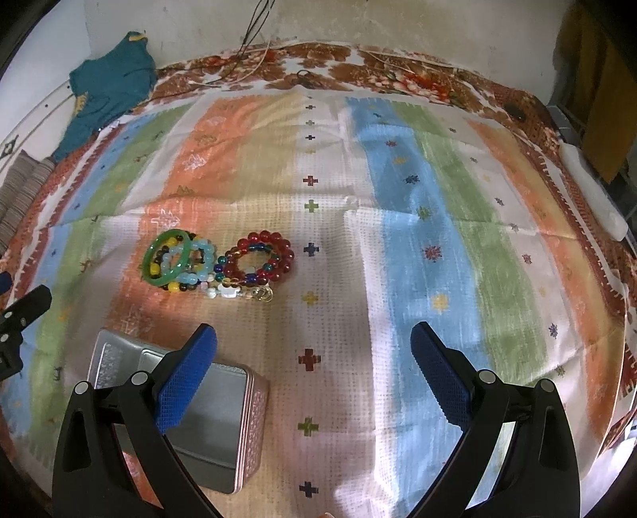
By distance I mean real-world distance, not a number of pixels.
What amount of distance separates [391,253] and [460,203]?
0.156m

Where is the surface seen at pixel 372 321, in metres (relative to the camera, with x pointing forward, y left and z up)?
(0.209, -0.048, -0.054)

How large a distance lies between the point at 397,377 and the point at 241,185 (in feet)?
0.935

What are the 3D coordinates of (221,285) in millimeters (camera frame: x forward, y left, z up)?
(230, 95, -25)

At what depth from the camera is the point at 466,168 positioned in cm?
36.1

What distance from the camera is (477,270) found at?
0.249 m

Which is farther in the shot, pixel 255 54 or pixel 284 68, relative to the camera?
pixel 255 54

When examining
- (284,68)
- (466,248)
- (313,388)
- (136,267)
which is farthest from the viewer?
(284,68)

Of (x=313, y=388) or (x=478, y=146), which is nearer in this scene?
(x=313, y=388)

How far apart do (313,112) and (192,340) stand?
45.5 centimetres

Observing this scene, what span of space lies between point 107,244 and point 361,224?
0.343 m

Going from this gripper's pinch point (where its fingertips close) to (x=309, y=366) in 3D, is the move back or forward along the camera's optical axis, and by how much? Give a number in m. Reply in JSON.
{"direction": "forward", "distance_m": 0.061}

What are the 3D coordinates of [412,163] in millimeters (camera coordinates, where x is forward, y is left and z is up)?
(337, -146, 149)

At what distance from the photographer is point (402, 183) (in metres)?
0.308

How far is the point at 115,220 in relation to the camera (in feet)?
0.826

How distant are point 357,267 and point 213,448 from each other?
0.219 m

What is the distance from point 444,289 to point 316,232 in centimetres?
15.2

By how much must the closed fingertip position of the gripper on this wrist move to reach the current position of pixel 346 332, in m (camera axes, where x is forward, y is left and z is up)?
(0.076, -0.024, -0.026)

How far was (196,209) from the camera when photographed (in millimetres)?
276

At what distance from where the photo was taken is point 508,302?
229 millimetres

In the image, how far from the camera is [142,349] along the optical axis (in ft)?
0.599

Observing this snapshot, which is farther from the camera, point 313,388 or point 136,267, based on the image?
point 136,267

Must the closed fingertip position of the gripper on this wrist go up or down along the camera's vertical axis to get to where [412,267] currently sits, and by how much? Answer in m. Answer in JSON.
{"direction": "up", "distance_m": 0.029}

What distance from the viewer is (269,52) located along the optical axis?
1.975ft

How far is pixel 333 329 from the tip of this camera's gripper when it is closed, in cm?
8.3

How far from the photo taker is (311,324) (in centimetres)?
21.1

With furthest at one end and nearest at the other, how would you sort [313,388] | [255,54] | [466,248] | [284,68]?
[255,54] → [284,68] → [466,248] → [313,388]
